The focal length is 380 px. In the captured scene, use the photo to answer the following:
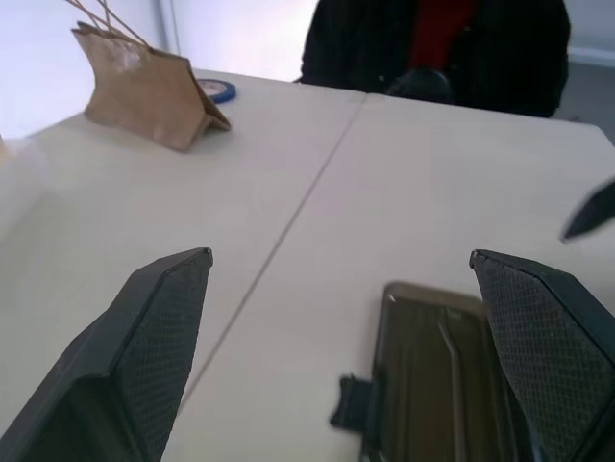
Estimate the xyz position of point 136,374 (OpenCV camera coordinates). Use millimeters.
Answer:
(-28, 23, 61)

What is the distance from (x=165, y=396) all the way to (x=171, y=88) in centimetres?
49.7

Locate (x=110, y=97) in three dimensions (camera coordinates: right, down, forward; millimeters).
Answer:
(-282, -192, 535)

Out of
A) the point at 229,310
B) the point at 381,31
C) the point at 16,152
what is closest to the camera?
the point at 229,310

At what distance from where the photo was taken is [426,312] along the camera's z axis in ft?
0.89

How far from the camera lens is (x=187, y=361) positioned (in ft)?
0.27

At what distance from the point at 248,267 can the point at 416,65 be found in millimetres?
673

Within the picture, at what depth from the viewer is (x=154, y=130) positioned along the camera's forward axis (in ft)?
1.68

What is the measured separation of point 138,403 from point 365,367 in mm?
203

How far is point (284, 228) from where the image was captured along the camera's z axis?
35.9 centimetres

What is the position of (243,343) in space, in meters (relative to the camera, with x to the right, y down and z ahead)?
(-0.044, 0.076, 0.259)

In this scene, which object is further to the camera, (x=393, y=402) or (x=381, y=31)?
(x=381, y=31)

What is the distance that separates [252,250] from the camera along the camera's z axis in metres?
0.33

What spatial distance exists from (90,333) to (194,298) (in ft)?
0.09

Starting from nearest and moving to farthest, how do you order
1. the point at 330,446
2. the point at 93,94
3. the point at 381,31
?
1. the point at 330,446
2. the point at 93,94
3. the point at 381,31

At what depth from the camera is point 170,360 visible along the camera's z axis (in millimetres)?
73

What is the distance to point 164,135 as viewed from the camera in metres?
0.50

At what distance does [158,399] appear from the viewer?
67 mm

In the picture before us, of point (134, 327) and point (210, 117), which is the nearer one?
point (134, 327)

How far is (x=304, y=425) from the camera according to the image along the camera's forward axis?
0.708 ft

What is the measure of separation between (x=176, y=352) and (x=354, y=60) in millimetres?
885

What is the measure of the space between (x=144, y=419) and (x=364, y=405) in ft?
0.61
